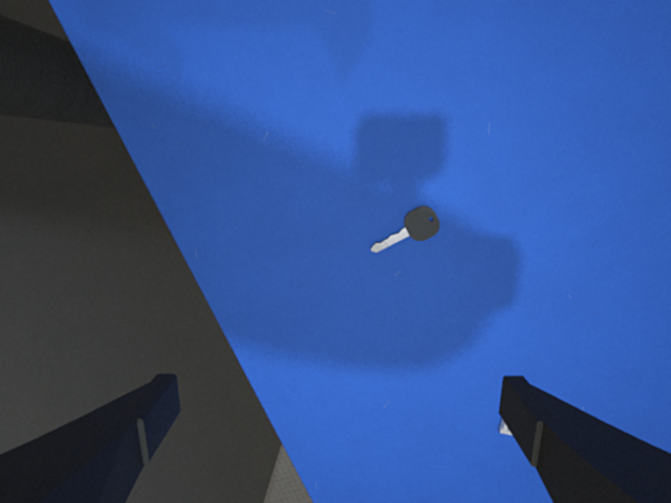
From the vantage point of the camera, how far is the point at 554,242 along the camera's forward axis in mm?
307

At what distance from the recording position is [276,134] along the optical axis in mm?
306

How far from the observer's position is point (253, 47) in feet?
0.956

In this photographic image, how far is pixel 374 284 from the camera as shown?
329 millimetres

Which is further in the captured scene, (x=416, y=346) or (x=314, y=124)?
(x=416, y=346)

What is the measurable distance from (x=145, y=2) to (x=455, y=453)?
0.477 meters

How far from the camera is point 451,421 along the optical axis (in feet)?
1.166

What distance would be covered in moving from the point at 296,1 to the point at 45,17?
2.658ft

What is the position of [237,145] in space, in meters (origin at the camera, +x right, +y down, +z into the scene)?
(-0.082, -0.089, 0.311)

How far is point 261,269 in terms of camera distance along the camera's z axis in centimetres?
33.5

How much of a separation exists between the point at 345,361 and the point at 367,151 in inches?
7.50

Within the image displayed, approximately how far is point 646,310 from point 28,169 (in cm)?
82.6

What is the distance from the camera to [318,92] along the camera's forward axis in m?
0.295

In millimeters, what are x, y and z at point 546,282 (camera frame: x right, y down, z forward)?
(178, 26, 315)

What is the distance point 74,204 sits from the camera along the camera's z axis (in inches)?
26.01

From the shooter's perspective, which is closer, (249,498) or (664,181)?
(664,181)

